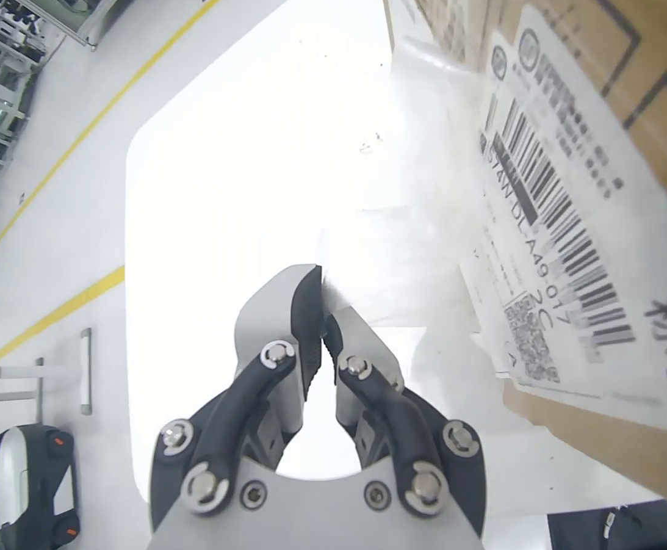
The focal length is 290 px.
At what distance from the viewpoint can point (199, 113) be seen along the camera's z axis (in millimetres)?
425

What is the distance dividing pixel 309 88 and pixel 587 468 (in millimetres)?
417

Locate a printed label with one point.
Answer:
(556,238)

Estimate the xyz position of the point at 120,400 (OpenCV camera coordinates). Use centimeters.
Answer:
(-103.2, 60.7, 129.8)

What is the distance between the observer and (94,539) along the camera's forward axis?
3.911 feet

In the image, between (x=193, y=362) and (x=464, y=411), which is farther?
(x=193, y=362)

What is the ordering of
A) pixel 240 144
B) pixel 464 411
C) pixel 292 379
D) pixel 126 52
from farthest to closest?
pixel 126 52, pixel 240 144, pixel 464 411, pixel 292 379

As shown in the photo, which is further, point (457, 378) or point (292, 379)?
point (457, 378)

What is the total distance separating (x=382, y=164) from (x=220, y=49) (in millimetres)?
1797

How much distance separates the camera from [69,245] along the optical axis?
186.3cm

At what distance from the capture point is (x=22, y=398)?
5.381 feet

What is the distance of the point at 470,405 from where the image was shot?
0.206 meters

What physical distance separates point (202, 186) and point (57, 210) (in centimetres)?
262.6

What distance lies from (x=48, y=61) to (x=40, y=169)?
2.058 m

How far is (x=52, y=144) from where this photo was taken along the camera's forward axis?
8.050 ft

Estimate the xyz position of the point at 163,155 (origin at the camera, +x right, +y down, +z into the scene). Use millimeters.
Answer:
(-269, -189, 449)

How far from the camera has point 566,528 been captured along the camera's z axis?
1.391 ft

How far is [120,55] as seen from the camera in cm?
216.4
